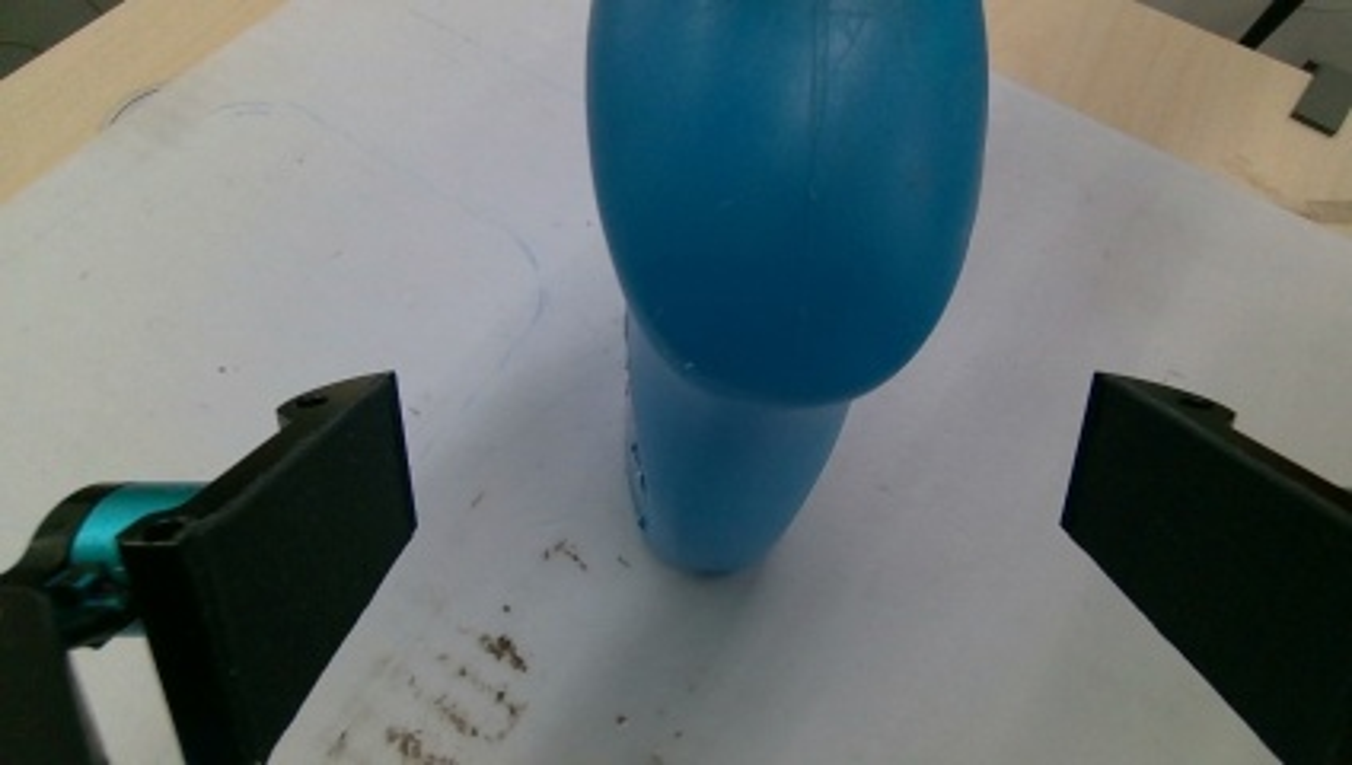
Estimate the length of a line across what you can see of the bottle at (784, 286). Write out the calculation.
Real span ≈ 4.2 cm
Edges: (623, 286), (951, 286)
Span in pixels = 951 - 623 = 328 px
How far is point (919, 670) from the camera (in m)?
0.21
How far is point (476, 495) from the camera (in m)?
0.22
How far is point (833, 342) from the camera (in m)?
0.09
